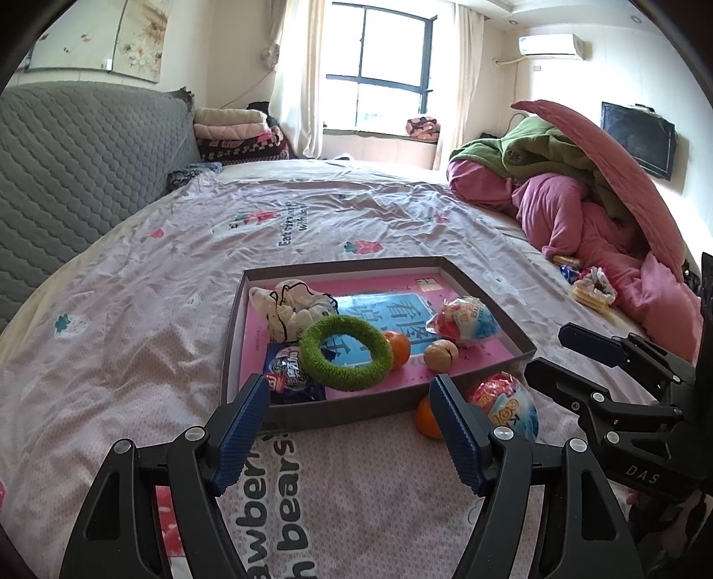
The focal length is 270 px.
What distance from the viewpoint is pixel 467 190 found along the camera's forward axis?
884 mm

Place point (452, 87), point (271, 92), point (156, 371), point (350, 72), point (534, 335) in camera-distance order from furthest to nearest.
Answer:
1. point (350, 72)
2. point (452, 87)
3. point (271, 92)
4. point (534, 335)
5. point (156, 371)

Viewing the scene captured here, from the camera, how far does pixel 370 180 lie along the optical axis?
1067mm

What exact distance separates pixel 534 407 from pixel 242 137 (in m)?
1.957

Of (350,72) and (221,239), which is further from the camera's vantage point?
(350,72)

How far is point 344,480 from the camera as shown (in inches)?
6.59

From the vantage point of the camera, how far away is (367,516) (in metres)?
0.146

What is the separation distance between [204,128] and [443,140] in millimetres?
2384

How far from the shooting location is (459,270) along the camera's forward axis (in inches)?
14.86

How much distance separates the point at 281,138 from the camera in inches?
70.25

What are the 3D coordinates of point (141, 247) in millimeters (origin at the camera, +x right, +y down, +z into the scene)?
(-437, -121, 439)

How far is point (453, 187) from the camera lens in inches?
36.92

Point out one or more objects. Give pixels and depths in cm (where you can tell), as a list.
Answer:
- wide bed [357, 214]: 63.7 cm
- curtained window [383, 67]
- dark television [637, 138]
- wall air conditioner [551, 47]

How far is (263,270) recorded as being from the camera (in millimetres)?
361

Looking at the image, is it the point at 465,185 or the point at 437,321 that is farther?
the point at 465,185

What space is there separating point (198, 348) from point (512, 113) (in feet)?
12.489

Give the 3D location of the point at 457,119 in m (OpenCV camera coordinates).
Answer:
(1.125, -1.992, 2.288)

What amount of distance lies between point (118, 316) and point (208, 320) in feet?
0.486
